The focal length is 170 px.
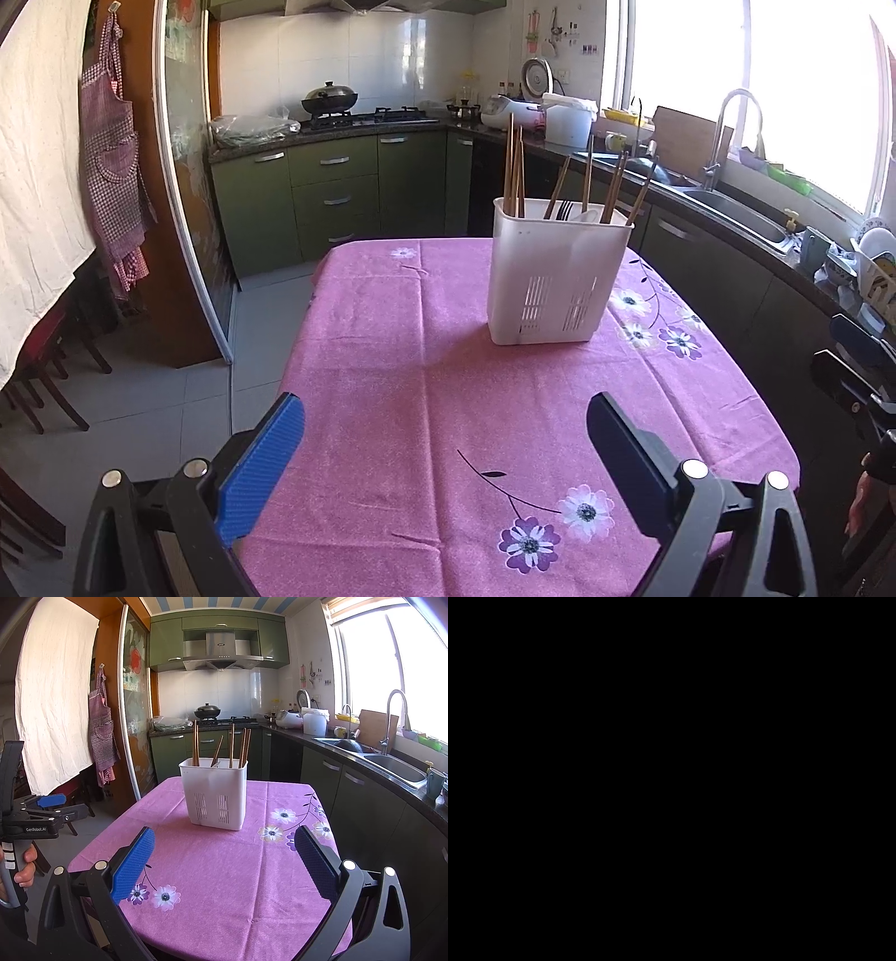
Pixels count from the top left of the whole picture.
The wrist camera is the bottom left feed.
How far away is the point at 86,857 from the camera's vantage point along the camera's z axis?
291 mm

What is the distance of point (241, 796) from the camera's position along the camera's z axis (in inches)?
13.98

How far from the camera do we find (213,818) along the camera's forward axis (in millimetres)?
399

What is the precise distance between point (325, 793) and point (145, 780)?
5.298 feet

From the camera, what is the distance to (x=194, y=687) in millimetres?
2082

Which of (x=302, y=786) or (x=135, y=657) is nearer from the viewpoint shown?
(x=302, y=786)

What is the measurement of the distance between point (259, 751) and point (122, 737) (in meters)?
1.461

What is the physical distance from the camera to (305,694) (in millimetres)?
1369

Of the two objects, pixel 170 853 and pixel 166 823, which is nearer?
pixel 170 853

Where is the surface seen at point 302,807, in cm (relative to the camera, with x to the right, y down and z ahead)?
(23.8, 7.5, 46.7)

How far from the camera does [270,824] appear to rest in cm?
40.9

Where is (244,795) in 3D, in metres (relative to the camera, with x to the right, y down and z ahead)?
(0.049, 0.031, 0.377)

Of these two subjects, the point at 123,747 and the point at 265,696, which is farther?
the point at 265,696

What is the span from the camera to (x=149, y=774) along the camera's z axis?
1802 mm

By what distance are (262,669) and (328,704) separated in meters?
1.220

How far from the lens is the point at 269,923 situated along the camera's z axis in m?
0.184

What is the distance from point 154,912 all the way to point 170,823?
0.253 m
